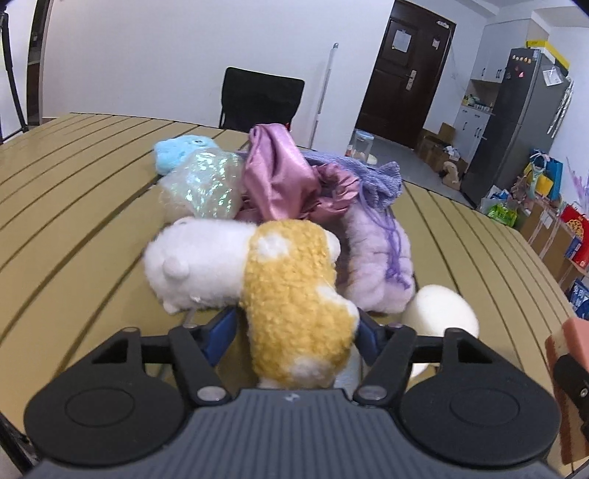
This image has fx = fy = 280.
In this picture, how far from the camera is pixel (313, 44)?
Around 1272 millimetres.

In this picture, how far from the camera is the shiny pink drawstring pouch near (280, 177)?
Around 171 millimetres.

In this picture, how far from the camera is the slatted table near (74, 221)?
Around 199 millimetres.

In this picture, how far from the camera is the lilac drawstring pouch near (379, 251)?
Around 181 millimetres.

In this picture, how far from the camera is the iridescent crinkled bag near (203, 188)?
Around 179 millimetres.

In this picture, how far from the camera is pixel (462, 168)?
Around 2792 millimetres.

